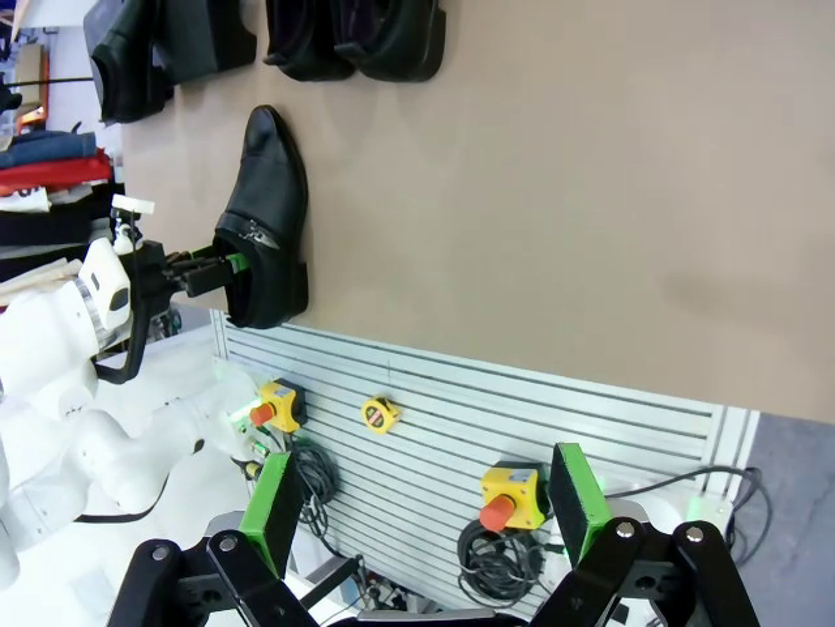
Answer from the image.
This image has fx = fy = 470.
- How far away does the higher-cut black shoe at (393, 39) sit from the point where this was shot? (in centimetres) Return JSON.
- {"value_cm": 34.4}
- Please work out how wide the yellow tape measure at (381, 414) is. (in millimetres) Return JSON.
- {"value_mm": 57}
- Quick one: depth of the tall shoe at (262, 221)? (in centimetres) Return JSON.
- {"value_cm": 51.7}
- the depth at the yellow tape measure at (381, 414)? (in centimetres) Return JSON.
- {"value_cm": 75.7}
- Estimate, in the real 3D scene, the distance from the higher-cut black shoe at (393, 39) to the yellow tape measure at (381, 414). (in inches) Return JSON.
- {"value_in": 22.2}
